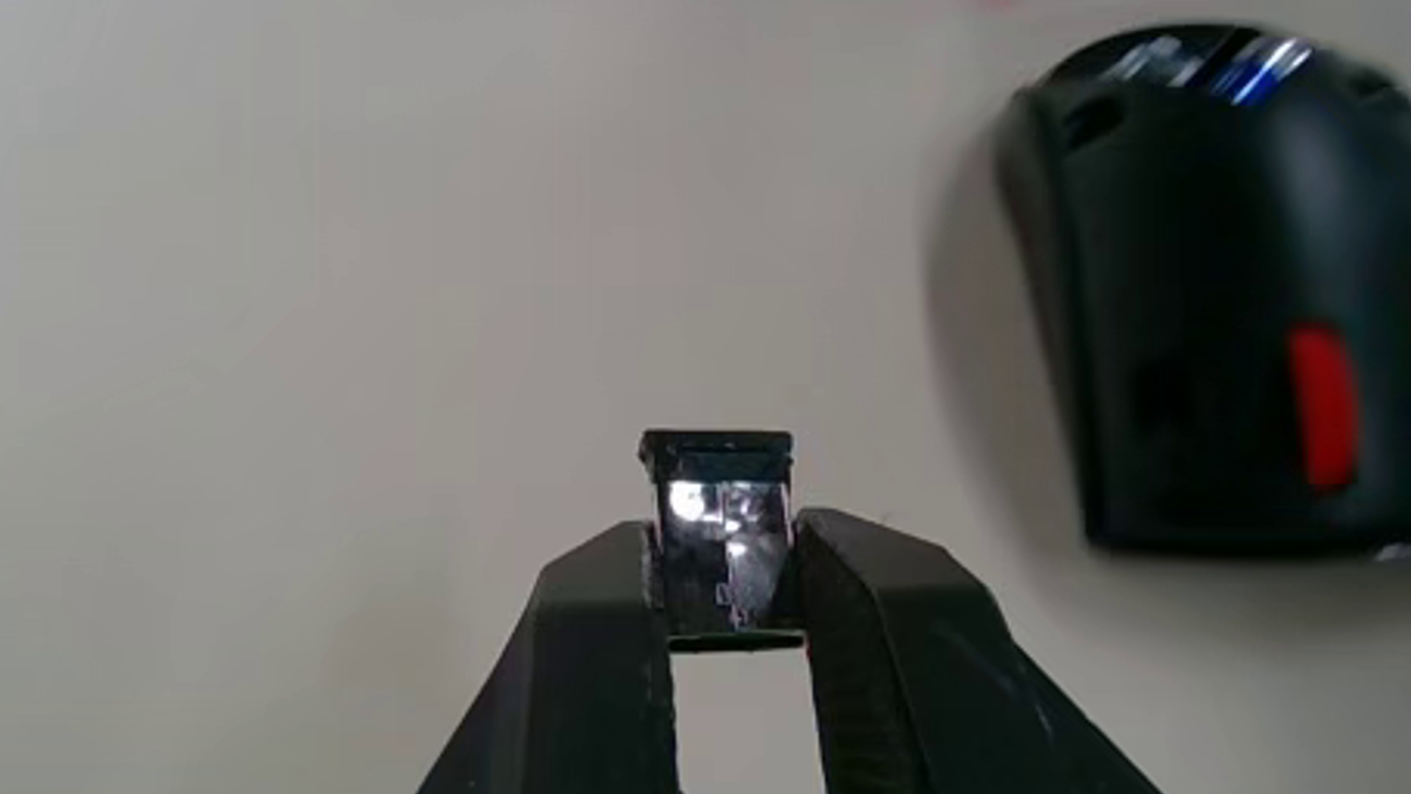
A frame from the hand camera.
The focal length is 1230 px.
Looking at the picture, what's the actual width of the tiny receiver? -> 0.4 in
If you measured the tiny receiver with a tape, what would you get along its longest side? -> 0.7 in
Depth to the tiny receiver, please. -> 4.0 in
